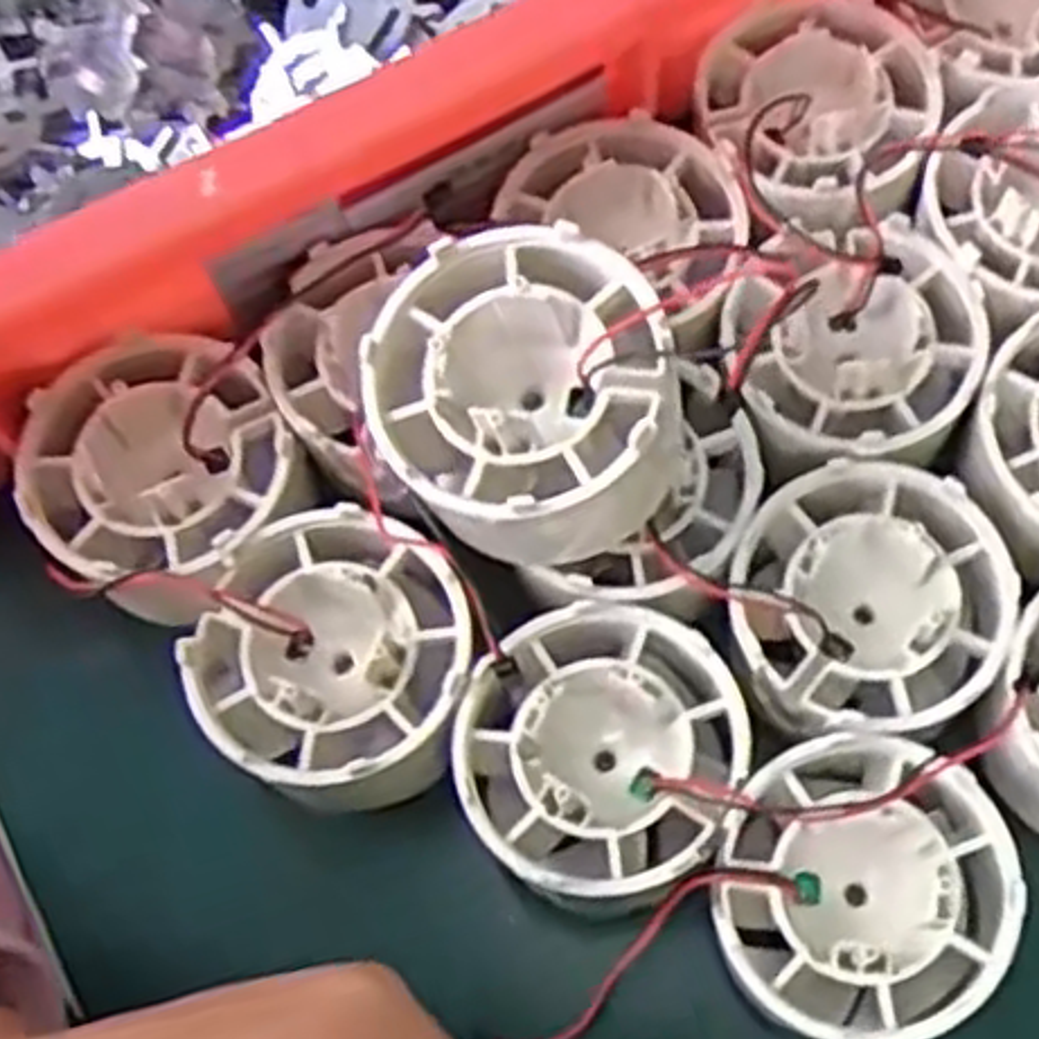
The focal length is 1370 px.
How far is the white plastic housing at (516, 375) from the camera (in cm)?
24.3
